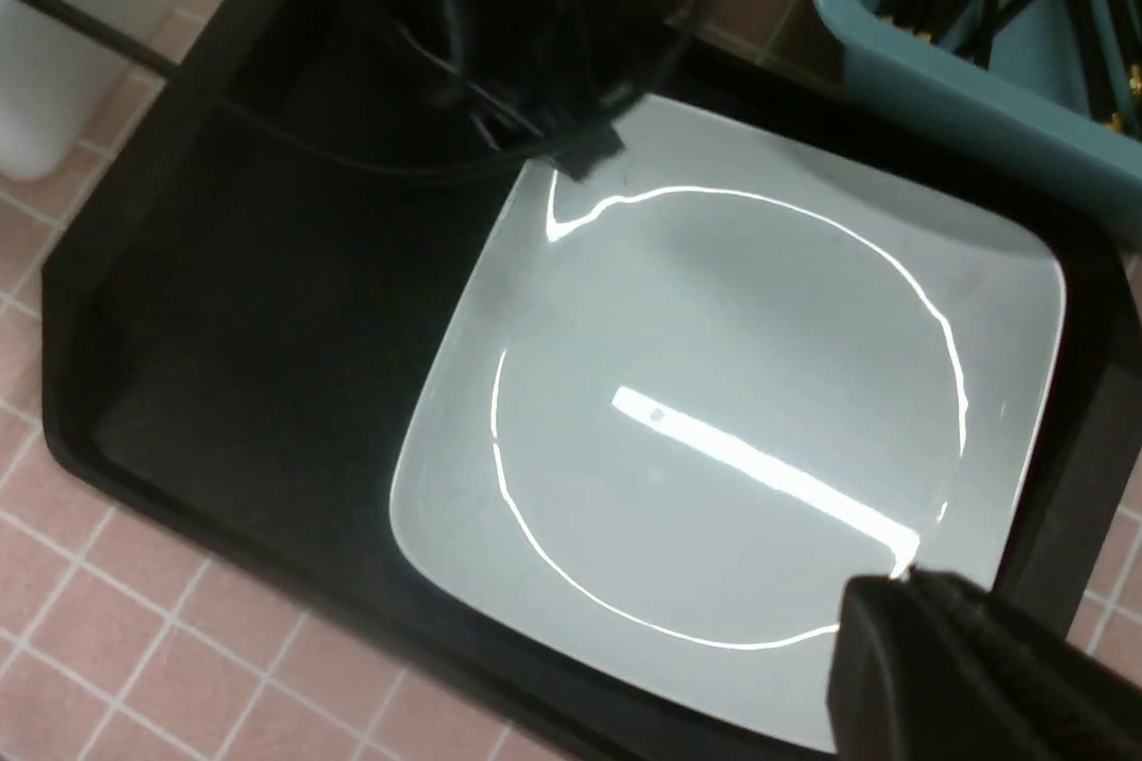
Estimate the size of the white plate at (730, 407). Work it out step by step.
Real span ≈ 25.4 cm
Edges: (455, 312), (1009, 525)
Span in pixels = √((1009 - 455)² + (525 - 312)²) = 594 px
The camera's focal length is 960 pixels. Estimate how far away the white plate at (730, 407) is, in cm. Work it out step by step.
Distance from the camera = focal length × real span / span in pixels = 960 × 25.4 / 594 = 41.1 cm
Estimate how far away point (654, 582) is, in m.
0.407
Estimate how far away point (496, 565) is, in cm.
40.8
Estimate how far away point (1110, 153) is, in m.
0.355
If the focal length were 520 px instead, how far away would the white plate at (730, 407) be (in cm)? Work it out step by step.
Distance from the camera = focal length × real span / span in pixels = 520 × 25.4 / 594 = 22.2 cm
